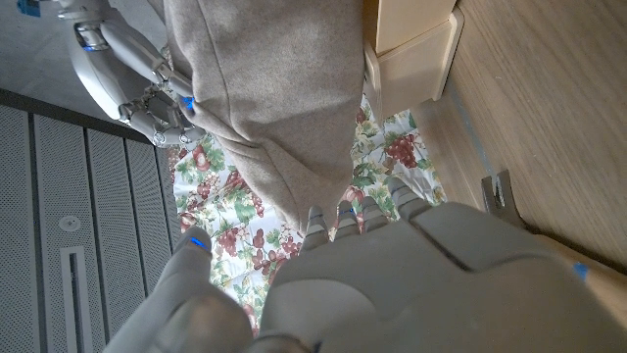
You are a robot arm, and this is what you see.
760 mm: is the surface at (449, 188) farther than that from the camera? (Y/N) N
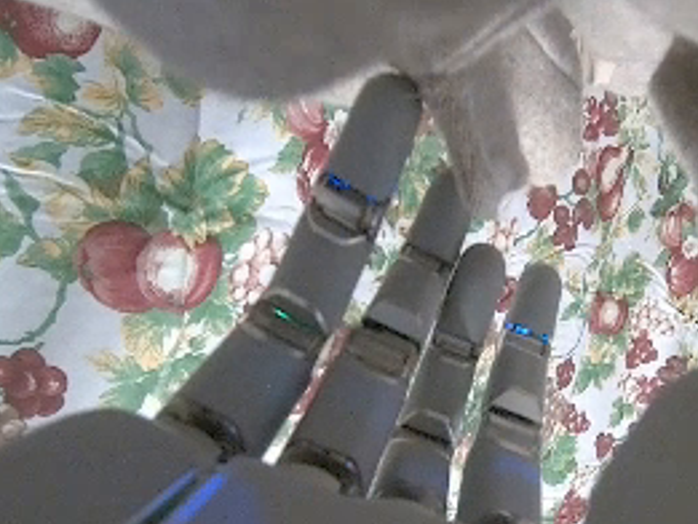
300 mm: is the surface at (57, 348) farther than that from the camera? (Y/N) Y
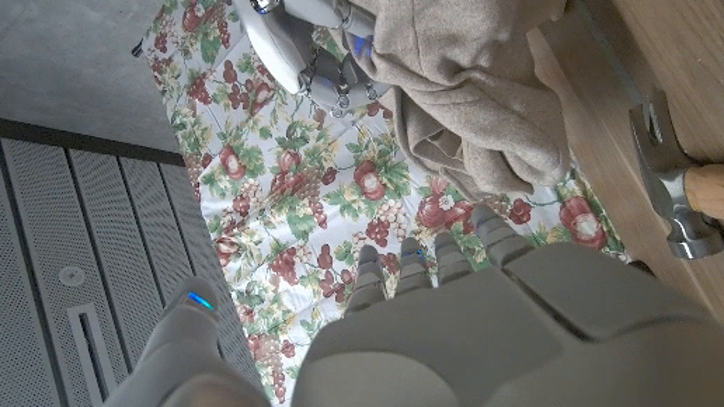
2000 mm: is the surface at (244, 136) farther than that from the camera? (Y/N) N
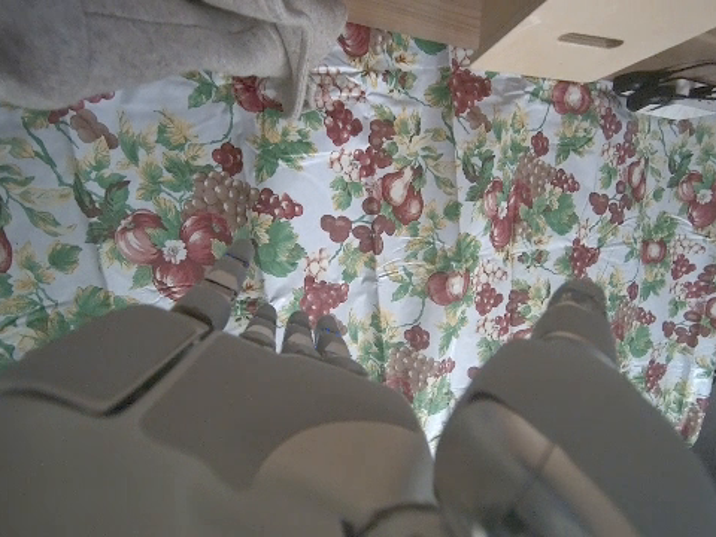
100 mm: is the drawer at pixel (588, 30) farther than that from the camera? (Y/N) Y
